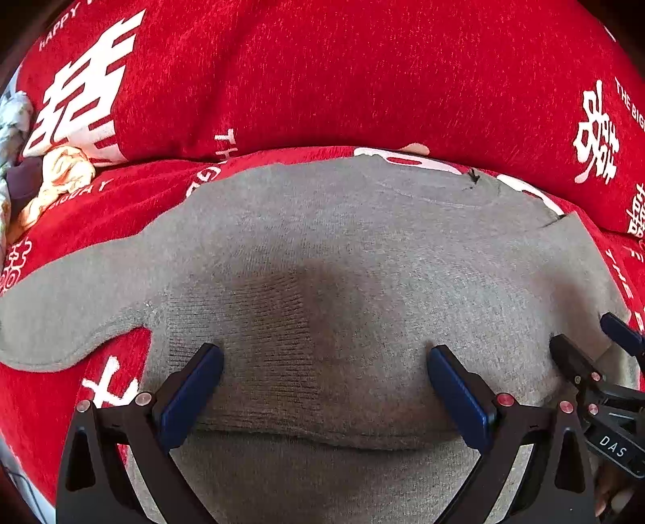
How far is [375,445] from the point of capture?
0.280 ft

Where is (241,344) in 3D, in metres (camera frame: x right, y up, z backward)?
(-0.041, -0.034, -0.113)

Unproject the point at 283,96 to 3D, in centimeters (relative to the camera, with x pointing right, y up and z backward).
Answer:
(-4.7, 20.2, -22.6)

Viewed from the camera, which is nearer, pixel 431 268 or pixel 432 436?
pixel 432 436

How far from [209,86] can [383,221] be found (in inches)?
10.28

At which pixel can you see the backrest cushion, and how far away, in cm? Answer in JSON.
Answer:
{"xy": [323, 73], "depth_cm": 20.1}

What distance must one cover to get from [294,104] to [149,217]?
0.205m

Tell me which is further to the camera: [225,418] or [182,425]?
[225,418]

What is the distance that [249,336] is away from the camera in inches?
4.56

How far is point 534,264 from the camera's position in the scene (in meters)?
0.153

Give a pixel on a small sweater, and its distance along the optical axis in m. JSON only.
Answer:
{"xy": [323, 250], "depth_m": 0.154}

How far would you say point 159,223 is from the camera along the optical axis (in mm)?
183

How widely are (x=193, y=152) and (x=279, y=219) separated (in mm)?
236

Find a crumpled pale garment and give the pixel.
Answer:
(61, 177)

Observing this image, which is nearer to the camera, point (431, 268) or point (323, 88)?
point (431, 268)

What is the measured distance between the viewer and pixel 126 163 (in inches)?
10.86

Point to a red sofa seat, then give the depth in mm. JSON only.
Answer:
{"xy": [133, 202], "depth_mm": 225}

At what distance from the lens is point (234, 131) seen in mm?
266

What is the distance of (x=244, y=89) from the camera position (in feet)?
0.720

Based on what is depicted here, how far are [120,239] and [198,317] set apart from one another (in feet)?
0.549

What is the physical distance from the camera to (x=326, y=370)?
10.7cm
